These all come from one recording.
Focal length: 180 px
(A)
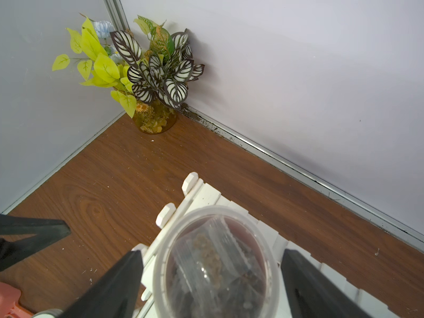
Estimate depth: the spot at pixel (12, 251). 6.0 in
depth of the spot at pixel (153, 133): 23.2 in
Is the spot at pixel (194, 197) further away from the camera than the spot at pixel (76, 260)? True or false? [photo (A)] False
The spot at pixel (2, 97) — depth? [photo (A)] 15.0 in
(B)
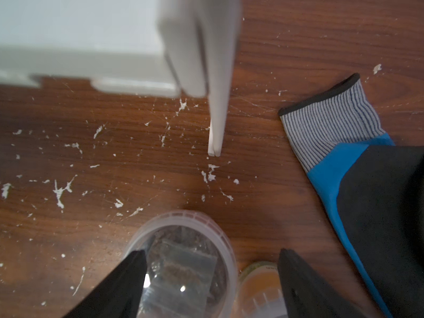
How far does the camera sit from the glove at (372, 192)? 6.1 in
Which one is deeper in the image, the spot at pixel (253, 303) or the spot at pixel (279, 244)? The spot at pixel (279, 244)
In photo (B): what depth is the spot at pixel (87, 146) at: 7.1 in
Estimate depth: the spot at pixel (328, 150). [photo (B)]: 6.5 in
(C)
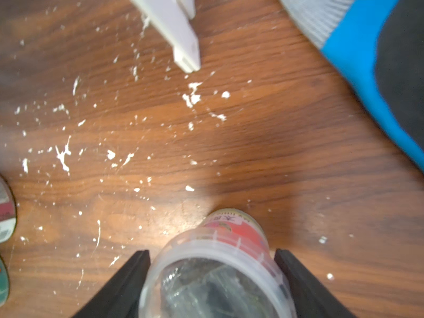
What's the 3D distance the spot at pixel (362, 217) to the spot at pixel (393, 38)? 3.9 in
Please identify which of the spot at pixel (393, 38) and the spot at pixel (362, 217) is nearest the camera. The spot at pixel (393, 38)
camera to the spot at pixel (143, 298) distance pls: 2.9 in
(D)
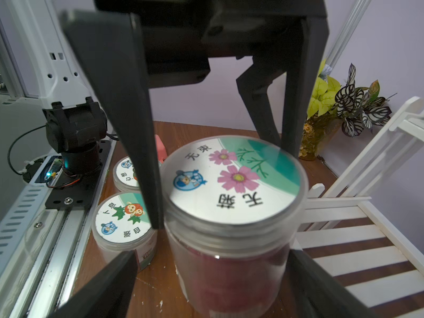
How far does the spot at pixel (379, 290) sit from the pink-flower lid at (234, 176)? 9.9 in
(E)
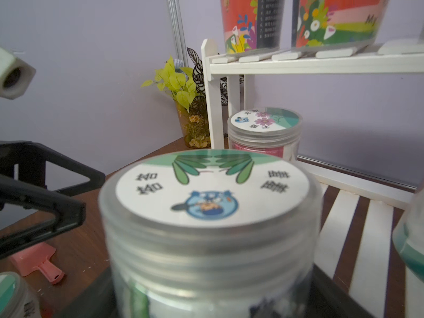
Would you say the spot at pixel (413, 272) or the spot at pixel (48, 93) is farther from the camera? The spot at pixel (48, 93)
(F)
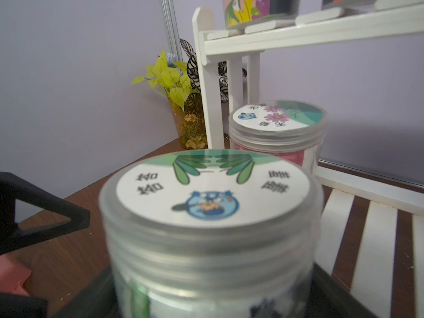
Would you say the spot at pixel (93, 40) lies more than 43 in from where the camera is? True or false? False
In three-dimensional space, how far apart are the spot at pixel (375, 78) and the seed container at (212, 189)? 19.3 in
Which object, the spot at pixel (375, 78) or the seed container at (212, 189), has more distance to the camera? The spot at pixel (375, 78)
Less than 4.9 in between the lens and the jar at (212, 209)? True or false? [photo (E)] True
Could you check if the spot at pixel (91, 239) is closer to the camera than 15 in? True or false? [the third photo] True
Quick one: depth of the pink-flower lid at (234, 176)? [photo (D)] 3.9 in
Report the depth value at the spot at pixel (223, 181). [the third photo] 5.6 in
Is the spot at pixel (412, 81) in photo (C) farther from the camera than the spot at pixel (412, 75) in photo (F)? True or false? False
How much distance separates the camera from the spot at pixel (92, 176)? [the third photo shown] 6.8 in
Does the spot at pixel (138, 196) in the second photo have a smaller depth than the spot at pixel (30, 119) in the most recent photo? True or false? True
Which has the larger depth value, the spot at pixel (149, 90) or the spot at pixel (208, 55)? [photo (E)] The spot at pixel (149, 90)
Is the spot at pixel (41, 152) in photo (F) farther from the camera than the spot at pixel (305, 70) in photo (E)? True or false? True
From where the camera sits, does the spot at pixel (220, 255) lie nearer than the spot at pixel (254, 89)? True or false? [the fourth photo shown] True
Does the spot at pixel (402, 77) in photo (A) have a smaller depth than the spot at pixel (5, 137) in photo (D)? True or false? True
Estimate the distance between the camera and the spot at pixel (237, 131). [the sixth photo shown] 6.6 in
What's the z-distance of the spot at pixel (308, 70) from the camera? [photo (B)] 7.2 in
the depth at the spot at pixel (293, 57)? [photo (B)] 7.3 in
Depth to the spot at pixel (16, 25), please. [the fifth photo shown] 15.7 in
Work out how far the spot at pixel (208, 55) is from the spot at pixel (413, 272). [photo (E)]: 10.0 in
